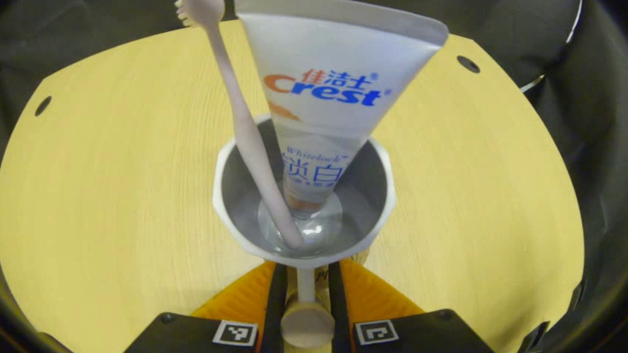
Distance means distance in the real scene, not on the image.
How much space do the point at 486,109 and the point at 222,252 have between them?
1.530ft

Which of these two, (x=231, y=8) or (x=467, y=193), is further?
(x=231, y=8)

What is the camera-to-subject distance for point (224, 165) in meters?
0.105

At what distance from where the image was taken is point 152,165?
0.738 ft

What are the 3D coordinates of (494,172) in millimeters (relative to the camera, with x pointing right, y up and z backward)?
(258, 1, -267)

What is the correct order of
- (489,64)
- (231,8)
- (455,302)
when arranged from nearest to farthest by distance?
(455,302) < (231,8) < (489,64)

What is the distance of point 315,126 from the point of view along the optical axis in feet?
0.240

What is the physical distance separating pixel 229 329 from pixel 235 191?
8.0 cm

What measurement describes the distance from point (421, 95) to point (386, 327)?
0.352 meters

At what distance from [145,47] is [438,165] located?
0.598 m

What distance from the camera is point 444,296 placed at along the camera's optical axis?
19.2cm

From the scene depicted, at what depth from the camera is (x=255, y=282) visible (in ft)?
0.371

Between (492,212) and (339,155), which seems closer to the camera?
(339,155)

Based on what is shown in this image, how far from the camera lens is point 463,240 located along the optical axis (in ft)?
0.726

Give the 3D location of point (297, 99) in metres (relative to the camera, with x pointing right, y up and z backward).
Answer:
(-0.005, 0.025, -0.065)

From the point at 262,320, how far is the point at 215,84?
1.051 feet

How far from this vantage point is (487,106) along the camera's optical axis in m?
0.333

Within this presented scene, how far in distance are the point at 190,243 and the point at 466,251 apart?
28.8 cm

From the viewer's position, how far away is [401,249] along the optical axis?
21.4 centimetres

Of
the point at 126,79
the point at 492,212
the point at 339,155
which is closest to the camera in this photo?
the point at 339,155

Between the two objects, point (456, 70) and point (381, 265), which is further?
point (456, 70)

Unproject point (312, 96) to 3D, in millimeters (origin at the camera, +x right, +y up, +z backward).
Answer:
(0, 25, -63)

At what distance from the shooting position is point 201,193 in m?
0.218
